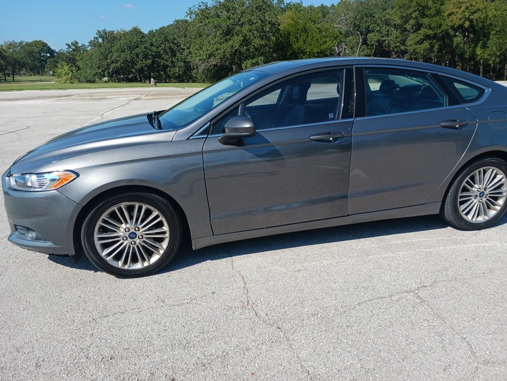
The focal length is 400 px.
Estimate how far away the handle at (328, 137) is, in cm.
282.5
